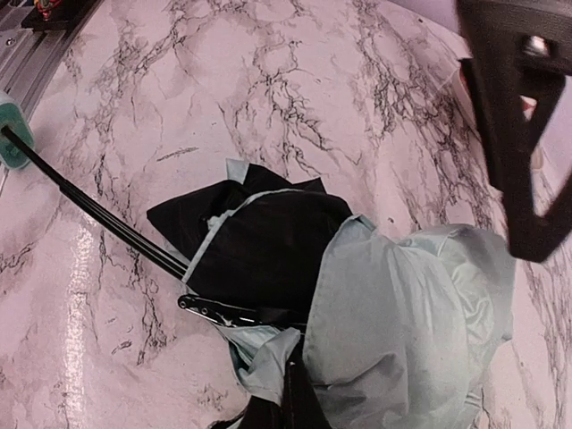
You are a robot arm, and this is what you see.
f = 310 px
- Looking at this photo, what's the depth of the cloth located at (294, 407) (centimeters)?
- 6.4 cm
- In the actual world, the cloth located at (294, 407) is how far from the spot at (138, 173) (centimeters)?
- 16.4 cm
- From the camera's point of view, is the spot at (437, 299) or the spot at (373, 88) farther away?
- the spot at (373, 88)
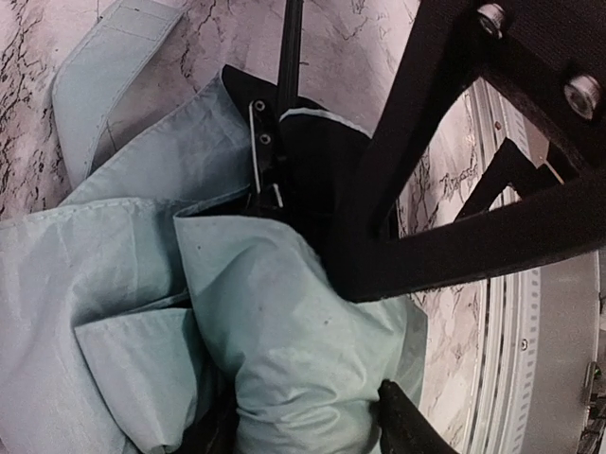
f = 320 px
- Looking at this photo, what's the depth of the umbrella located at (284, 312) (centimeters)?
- 6.8 cm
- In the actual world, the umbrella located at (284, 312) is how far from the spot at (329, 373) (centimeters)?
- 1.8 cm
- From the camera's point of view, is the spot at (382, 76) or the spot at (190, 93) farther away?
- the spot at (382, 76)
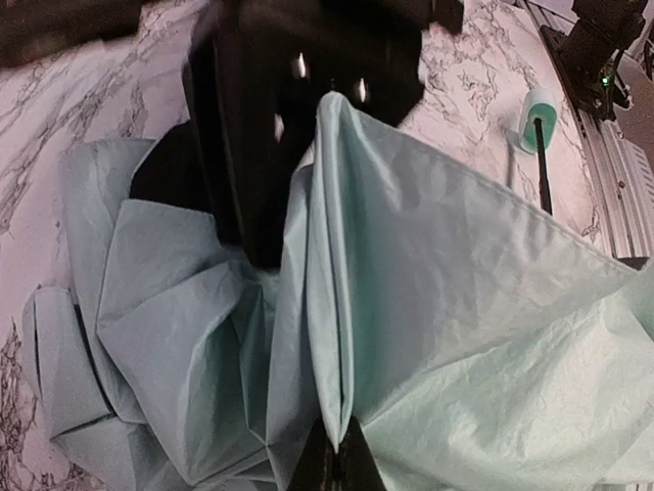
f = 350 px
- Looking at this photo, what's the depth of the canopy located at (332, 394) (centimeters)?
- 8.1 cm
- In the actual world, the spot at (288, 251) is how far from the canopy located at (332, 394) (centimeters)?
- 3.8 cm
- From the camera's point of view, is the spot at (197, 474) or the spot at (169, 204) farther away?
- the spot at (169, 204)
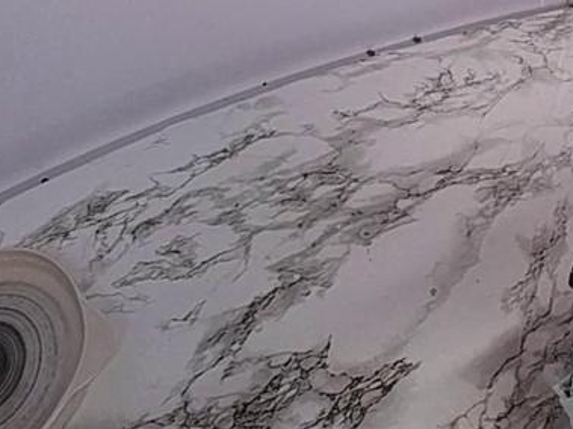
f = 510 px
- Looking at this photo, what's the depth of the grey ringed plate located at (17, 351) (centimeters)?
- 31.5 cm
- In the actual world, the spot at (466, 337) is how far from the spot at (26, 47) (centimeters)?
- 43.0 cm
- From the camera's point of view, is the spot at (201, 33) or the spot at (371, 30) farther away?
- the spot at (371, 30)
